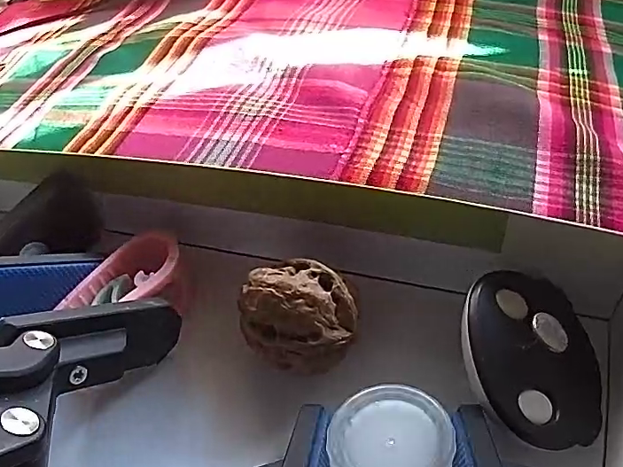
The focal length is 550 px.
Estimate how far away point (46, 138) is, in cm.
21.3
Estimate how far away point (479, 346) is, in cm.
11.7
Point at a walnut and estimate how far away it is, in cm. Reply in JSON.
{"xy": [297, 304], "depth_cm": 12.2}
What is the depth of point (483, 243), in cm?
13.4
